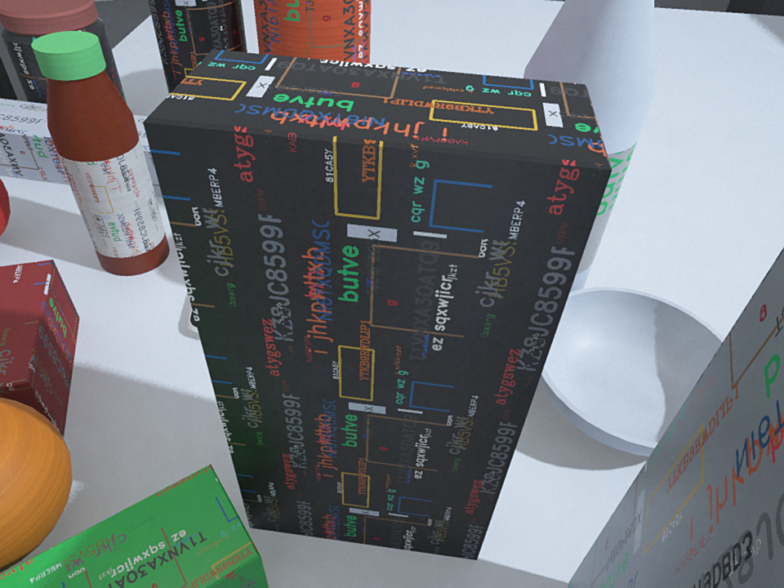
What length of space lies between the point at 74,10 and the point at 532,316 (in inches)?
17.53

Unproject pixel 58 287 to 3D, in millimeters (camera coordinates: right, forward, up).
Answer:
(-174, 303, 4)

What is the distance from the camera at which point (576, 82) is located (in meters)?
0.249

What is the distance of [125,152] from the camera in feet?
1.030

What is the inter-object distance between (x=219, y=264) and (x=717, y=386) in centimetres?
12.2

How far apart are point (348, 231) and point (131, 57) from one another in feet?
1.940

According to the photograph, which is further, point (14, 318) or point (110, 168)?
point (110, 168)

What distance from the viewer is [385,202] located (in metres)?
0.127

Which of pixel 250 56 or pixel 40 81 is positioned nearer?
pixel 250 56

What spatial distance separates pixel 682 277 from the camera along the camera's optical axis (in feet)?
1.262

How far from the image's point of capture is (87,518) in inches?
9.75

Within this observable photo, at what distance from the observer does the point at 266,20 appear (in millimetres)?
413

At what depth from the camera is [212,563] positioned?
0.201m

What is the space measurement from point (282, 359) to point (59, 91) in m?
0.215

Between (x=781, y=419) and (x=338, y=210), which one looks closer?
(x=781, y=419)

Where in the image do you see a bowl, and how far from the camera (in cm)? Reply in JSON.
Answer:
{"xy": [625, 364], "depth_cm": 32.0}

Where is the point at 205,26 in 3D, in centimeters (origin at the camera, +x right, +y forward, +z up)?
(-13.3, 41.4, 19.1)

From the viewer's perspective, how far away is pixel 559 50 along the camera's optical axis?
0.251 m
